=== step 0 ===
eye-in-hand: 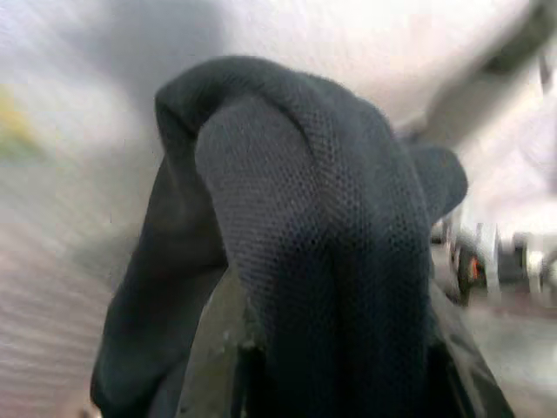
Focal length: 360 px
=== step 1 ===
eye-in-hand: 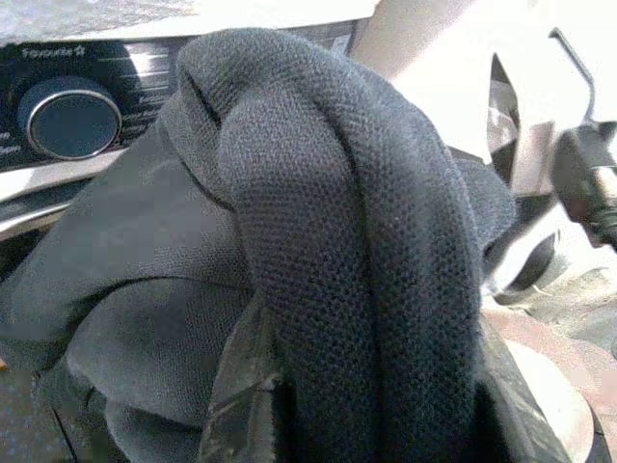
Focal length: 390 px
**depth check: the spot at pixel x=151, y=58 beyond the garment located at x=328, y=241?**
Yes.

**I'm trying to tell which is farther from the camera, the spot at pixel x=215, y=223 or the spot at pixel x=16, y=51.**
The spot at pixel x=16, y=51.

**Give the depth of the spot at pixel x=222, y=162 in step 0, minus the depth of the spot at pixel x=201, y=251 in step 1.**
-4.2 cm.

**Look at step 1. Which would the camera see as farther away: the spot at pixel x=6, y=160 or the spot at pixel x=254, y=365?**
The spot at pixel x=6, y=160.

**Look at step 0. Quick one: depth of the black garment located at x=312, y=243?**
5.5 cm.

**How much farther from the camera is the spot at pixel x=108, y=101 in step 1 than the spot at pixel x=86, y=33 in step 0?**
13.2 cm.

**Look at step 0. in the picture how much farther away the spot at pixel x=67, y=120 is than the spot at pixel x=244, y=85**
6.6 cm.

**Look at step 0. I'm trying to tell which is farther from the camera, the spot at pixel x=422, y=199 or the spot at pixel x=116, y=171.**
The spot at pixel x=116, y=171.

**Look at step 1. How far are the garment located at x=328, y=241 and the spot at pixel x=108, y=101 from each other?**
24.5 cm.

